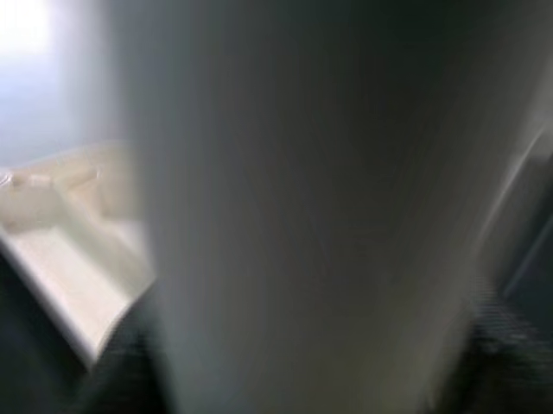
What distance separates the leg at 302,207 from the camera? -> 1.9 inches.
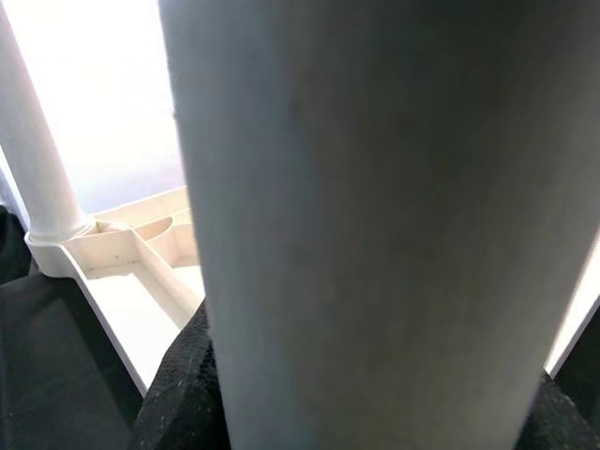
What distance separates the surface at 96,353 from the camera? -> 9.9 inches.
